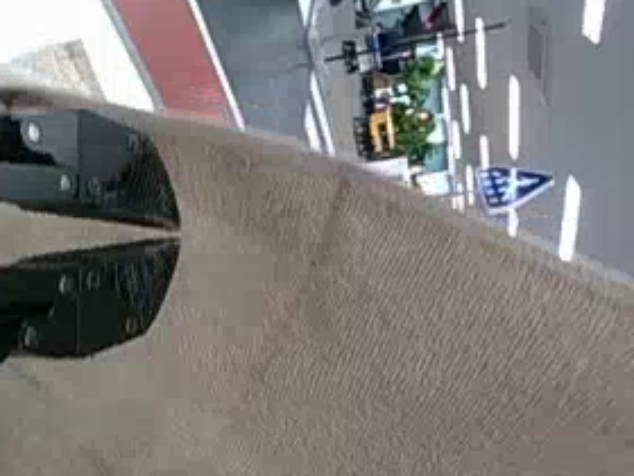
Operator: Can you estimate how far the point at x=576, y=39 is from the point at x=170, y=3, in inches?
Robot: approx 136.5 in
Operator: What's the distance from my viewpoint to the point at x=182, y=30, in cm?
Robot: Roughly 262.0 cm.
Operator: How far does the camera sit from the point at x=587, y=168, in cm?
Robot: Approximately 435.7 cm.
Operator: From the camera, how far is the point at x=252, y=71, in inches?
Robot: It's about 149.1 in away.
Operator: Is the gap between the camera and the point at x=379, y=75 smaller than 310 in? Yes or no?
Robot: No.
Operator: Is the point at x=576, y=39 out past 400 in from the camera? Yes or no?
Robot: No.
